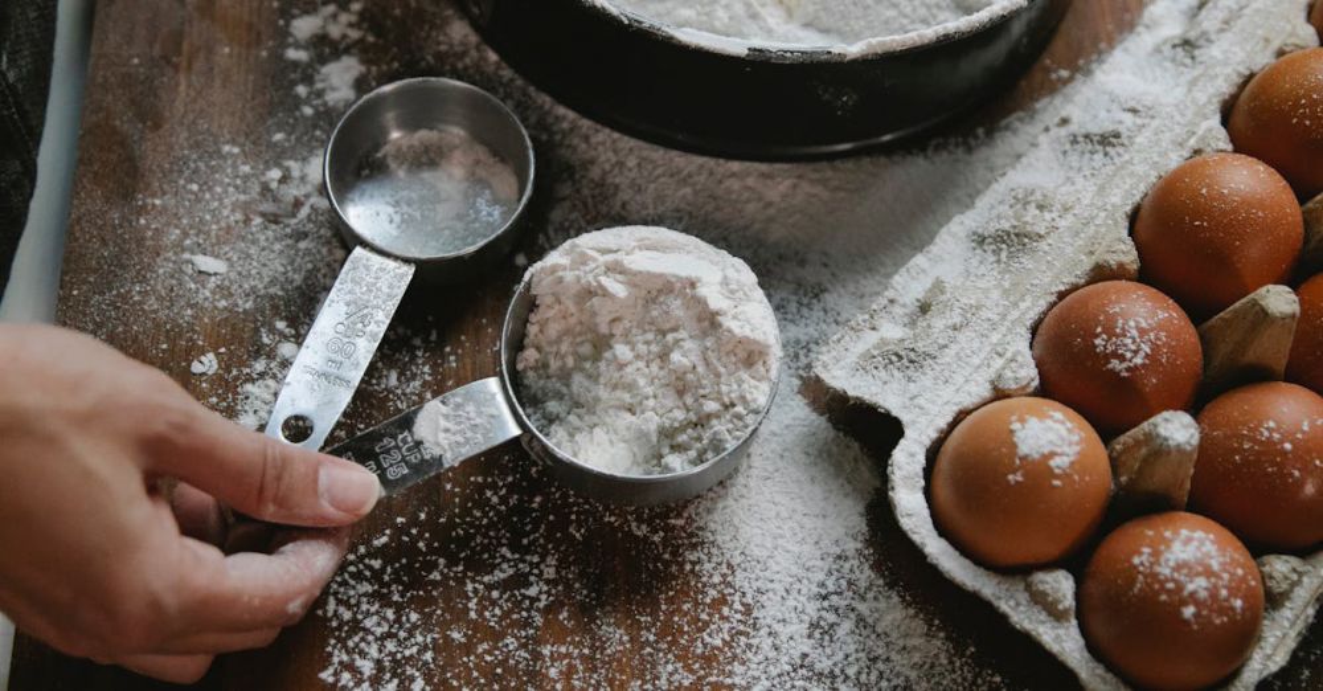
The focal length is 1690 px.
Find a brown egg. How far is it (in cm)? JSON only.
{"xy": [1020, 483], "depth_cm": 40.9}
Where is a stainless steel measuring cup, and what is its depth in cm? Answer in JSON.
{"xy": [503, 424], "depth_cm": 44.4}
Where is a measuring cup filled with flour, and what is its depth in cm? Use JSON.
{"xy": [609, 373], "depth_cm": 44.6}
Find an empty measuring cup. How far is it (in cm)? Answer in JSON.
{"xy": [404, 227], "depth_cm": 48.7}
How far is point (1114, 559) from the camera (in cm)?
41.1
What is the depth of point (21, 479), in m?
0.369
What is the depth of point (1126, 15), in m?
0.533
